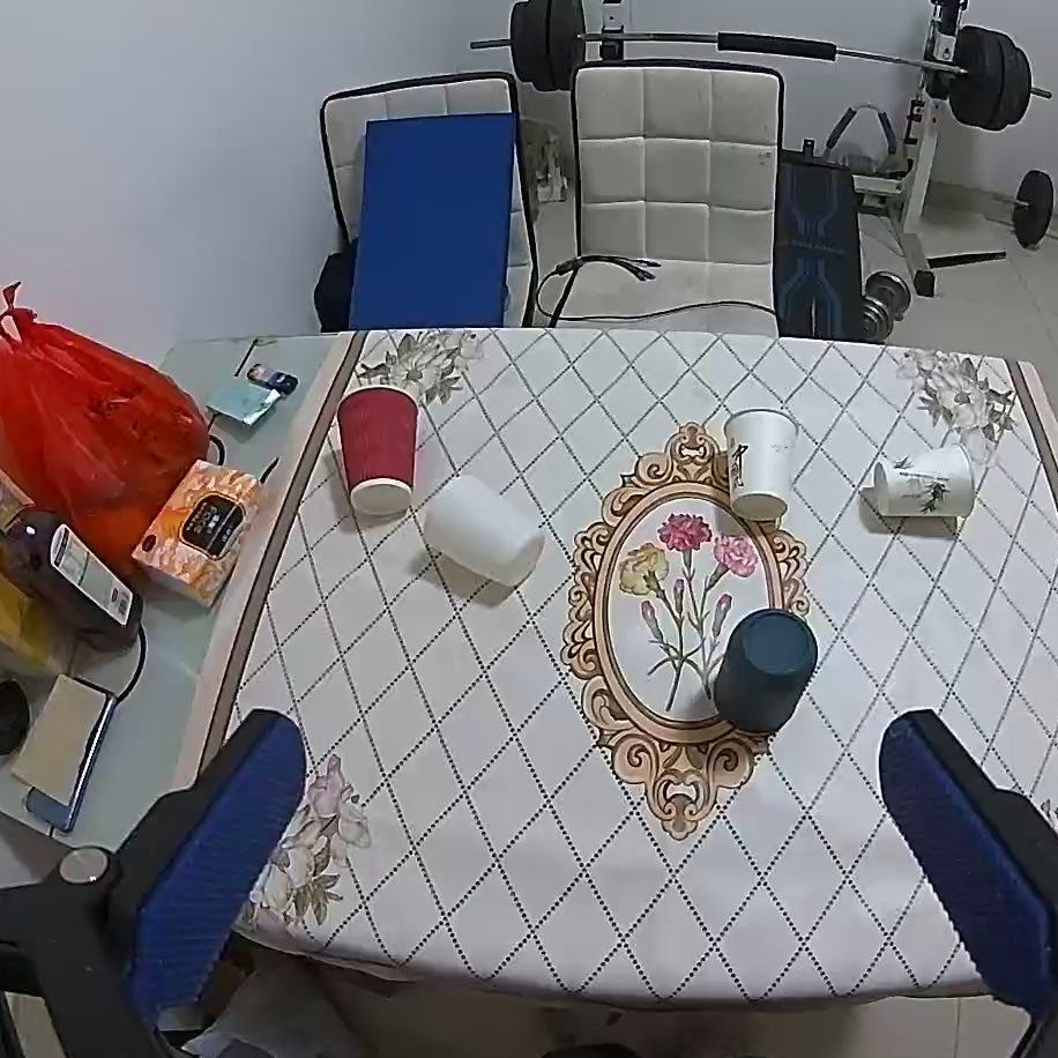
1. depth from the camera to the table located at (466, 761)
about 0.551 meters
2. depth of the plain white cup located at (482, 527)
about 0.607 meters
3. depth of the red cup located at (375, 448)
about 0.665 meters
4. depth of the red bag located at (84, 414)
about 0.596 meters
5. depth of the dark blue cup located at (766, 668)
about 0.471 meters
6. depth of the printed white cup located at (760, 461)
about 0.637 meters
